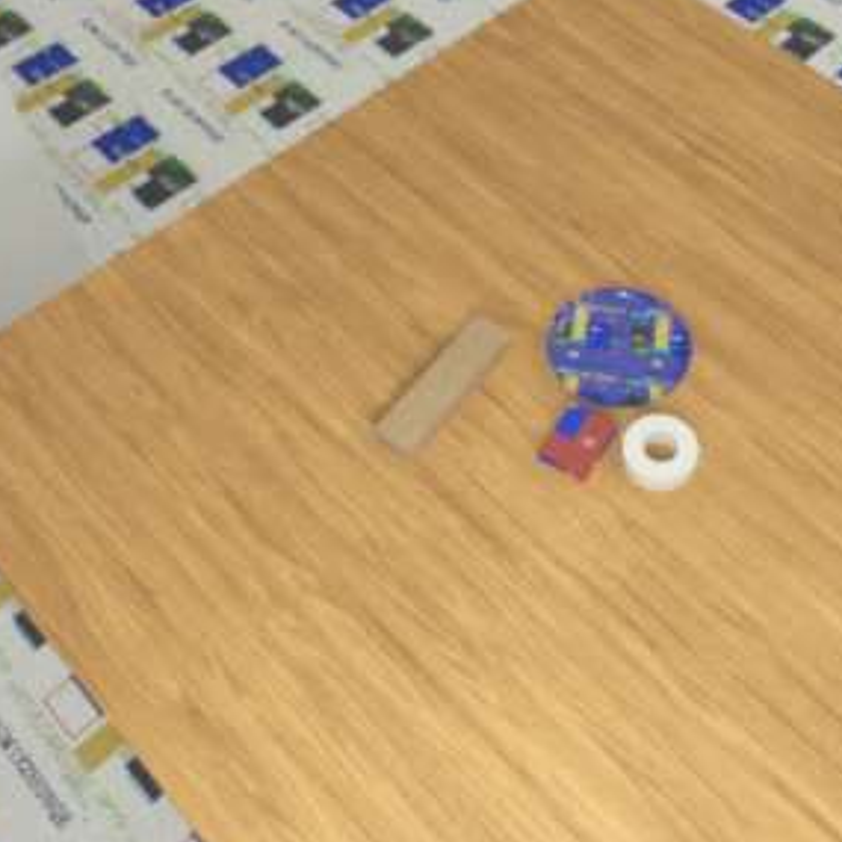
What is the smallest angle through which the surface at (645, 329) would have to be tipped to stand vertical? 89°
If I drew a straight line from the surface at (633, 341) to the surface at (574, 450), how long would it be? 14 centimetres
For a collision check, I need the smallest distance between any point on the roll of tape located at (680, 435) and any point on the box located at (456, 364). 14 centimetres
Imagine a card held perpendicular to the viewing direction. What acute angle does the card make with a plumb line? 58°
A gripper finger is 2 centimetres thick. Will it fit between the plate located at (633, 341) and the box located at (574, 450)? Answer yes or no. no
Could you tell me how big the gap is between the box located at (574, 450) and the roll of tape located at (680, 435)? 1 centimetre
